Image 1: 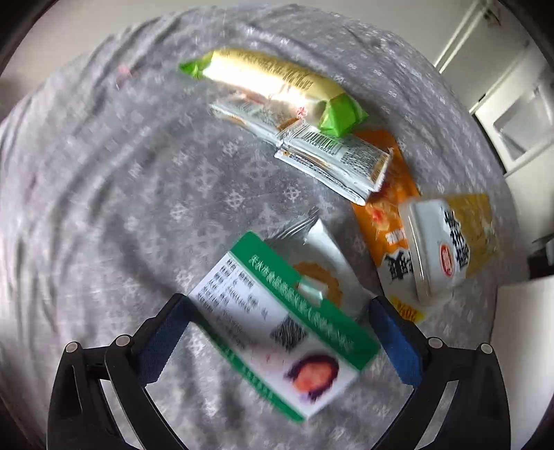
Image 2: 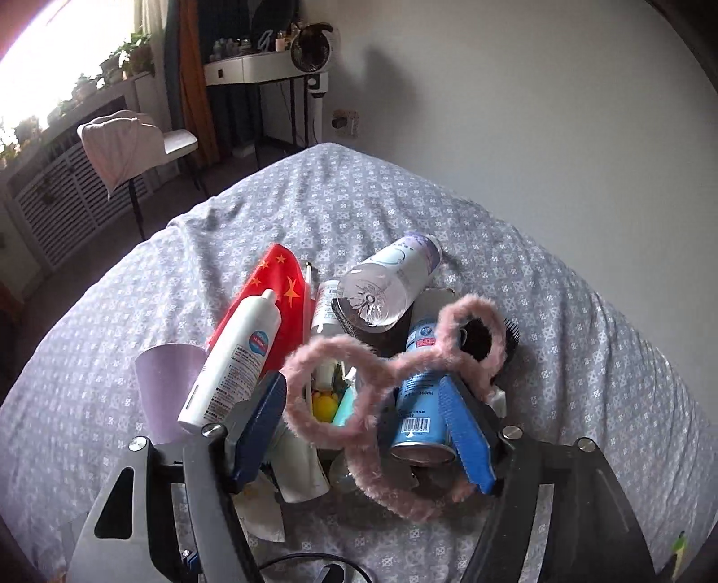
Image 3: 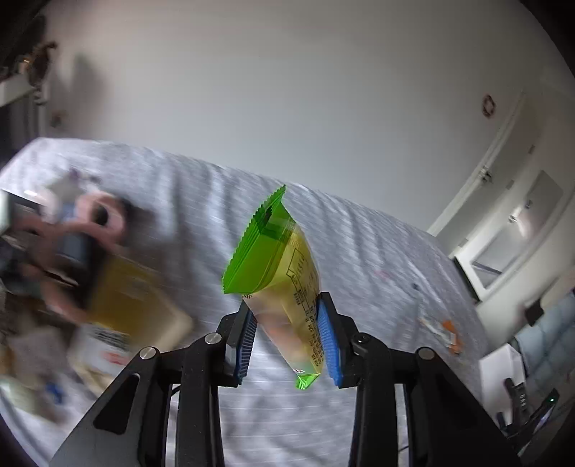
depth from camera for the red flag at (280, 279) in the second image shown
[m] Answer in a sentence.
The red flag at (280, 279) in the second image shown is at a depth of 0.265 m.

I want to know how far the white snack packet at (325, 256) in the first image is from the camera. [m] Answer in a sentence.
The white snack packet at (325, 256) in the first image is at a depth of 0.106 m.

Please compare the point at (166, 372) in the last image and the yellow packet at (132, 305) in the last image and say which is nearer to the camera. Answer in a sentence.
In the depth comparison of the point at (166, 372) in the last image and the yellow packet at (132, 305) in the last image, the closer one is the point at (166, 372) in the last image.

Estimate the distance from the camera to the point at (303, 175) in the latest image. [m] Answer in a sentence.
The z-distance from the camera to the point at (303, 175) in the latest image is 1.177 m.

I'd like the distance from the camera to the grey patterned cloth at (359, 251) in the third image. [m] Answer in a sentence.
The distance between the camera and the grey patterned cloth at (359, 251) in the third image comes out to 0.510 m.

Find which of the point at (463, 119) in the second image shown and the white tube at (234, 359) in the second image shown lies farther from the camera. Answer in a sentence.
Between the point at (463, 119) in the second image shown and the white tube at (234, 359) in the second image shown, the more distant from the lens is the point at (463, 119) in the second image shown.

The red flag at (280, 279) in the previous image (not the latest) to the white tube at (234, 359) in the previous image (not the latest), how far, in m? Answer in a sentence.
The red flag at (280, 279) in the previous image (not the latest) and the white tube at (234, 359) in the previous image (not the latest) sit about 0.109 m from each other.

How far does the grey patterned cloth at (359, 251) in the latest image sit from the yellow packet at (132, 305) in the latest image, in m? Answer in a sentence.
Going straight from the yellow packet at (132, 305) in the latest image to the grey patterned cloth at (359, 251) in the latest image covers 0.476 m.

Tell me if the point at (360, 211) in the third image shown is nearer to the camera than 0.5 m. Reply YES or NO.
NO.

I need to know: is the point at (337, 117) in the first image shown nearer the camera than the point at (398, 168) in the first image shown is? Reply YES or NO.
YES.

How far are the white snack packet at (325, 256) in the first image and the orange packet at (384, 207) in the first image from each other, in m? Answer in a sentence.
The distance of the white snack packet at (325, 256) in the first image from the orange packet at (384, 207) in the first image is about 0.049 m.

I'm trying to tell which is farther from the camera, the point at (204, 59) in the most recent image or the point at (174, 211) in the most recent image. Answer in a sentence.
Of the pair the point at (204, 59) in the most recent image and the point at (174, 211) in the most recent image, the one farther out is the point at (204, 59) in the most recent image.

